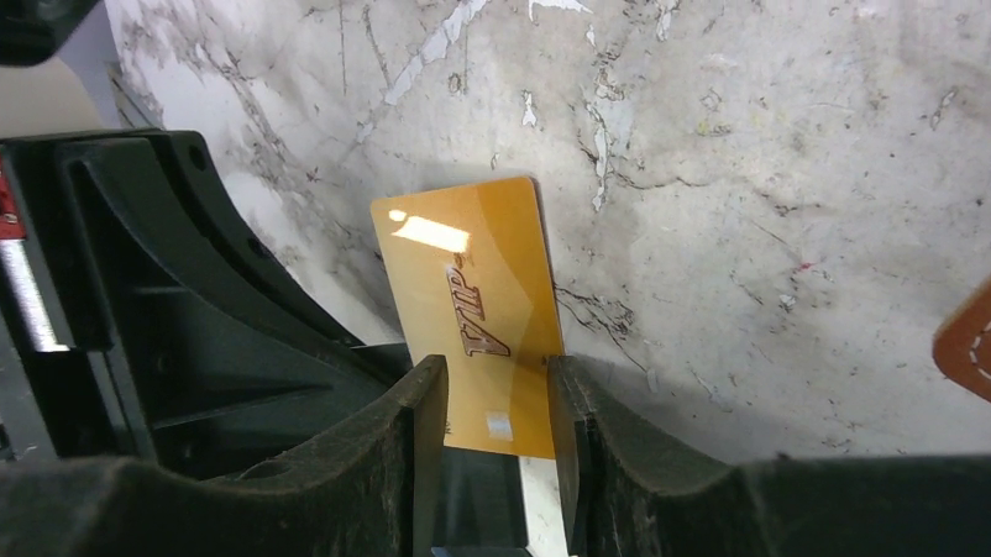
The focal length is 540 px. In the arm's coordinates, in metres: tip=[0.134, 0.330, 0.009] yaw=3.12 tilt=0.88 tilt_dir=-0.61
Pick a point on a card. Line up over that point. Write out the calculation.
Card: at (475, 310)
Spot straight below the gripper: (528, 351)
Error right in the picture ≈ -0.018 m
Error up in the picture ≈ 0.009 m
Picture right, in the arm's axes = (cos(yaw), sin(yaw)) = (cos(3.12), sin(3.12)) = (-1.000, 0.022)
Picture up, in the arm's axes = (-sin(yaw), cos(yaw)) = (-0.022, -1.000)
Move = error right × picture right + error up × picture up = -0.018 × (-1.000, 0.022) + 0.009 × (-0.022, -1.000) = (0.018, -0.009) m
Target = tip + move = (0.134, 0.330) + (0.018, -0.009) = (0.152, 0.321) m
Length of the move = √(0.018² + (-0.009)²) = 0.02012 m
Already lined up (within 0.02 m)? 0.02012 ≥ 0.02, so no
